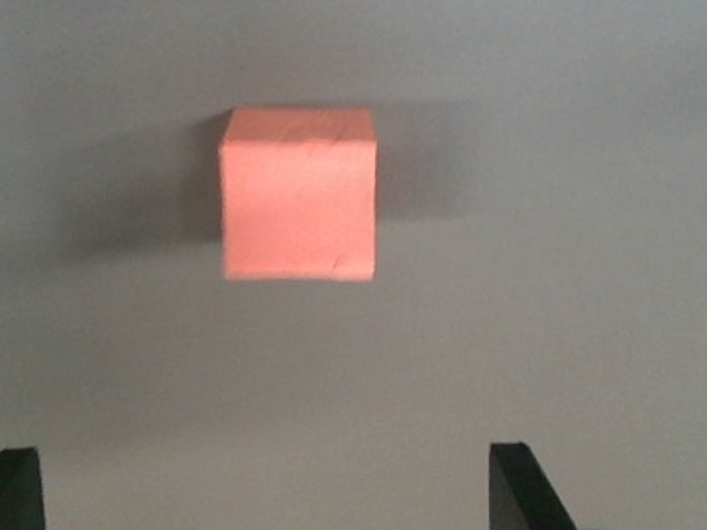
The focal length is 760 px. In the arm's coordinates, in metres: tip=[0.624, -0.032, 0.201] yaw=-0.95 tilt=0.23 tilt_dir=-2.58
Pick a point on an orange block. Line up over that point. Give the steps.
Orange block: at (297, 197)
Spot straight below the gripper: (291, 200)
Offset right in the image ≈ 0.003 m
Offset up in the image ≈ 0.002 m
Image right, in the arm's axes = (cos(yaw), sin(yaw)) = (cos(-0.95), sin(-0.95)) = (0.582, -0.813)
Image up, in the arm's axes = (-sin(yaw), cos(yaw)) = (0.813, 0.582)
Move = offset right × image right + offset up × image up = 0.003 × (0.582, -0.813) + 0.002 × (0.813, 0.582) = (0.003, -0.001) m
Target = tip + move = (0.624, -0.032) + (0.003, -0.001) = (0.627, -0.033) m
Distance to move = √(0.003² + (-0.001)²) = 0.003 m
Already lined up (within 0.02 m)? 0.003 < 0.02, so yes
